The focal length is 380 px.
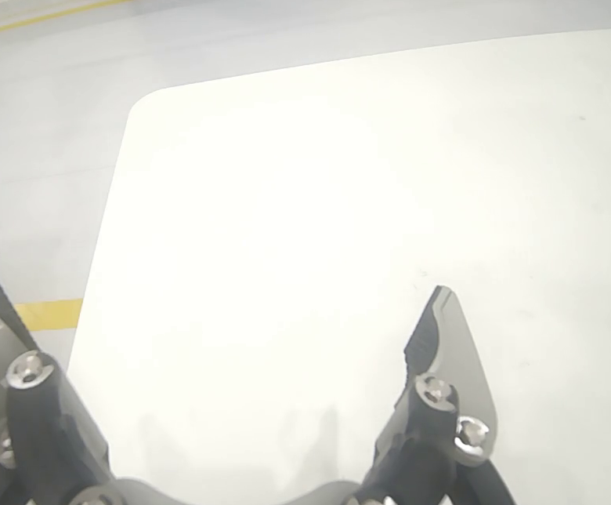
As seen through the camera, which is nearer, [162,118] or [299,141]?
[299,141]

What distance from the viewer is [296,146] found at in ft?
1.433

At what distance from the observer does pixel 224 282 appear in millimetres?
328

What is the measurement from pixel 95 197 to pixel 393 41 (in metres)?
1.570

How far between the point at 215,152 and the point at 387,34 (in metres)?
1.873

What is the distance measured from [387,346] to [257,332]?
0.327ft

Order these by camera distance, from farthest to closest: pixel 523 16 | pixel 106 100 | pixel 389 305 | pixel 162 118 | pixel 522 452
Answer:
pixel 523 16 → pixel 106 100 → pixel 162 118 → pixel 389 305 → pixel 522 452

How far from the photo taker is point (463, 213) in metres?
0.370

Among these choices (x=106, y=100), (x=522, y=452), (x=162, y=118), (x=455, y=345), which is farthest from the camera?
(x=106, y=100)

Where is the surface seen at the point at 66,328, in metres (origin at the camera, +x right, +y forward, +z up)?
(-0.746, 1.060, -0.239)

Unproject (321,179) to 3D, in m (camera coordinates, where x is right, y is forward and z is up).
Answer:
(0.016, 0.403, 0.076)

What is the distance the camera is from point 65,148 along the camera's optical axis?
1567 millimetres

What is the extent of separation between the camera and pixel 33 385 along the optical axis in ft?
0.216

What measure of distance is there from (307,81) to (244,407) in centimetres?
42.3

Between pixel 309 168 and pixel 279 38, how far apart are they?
190.3cm

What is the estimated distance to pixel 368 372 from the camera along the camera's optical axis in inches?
11.08

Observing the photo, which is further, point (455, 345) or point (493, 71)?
point (493, 71)

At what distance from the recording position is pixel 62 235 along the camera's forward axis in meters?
1.278

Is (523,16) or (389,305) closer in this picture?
(389,305)

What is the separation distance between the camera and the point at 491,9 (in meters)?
2.076

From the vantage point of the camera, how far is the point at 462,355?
0.104m

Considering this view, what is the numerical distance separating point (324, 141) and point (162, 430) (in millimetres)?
339

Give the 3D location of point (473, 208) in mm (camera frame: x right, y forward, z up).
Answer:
(152, 375, 40)
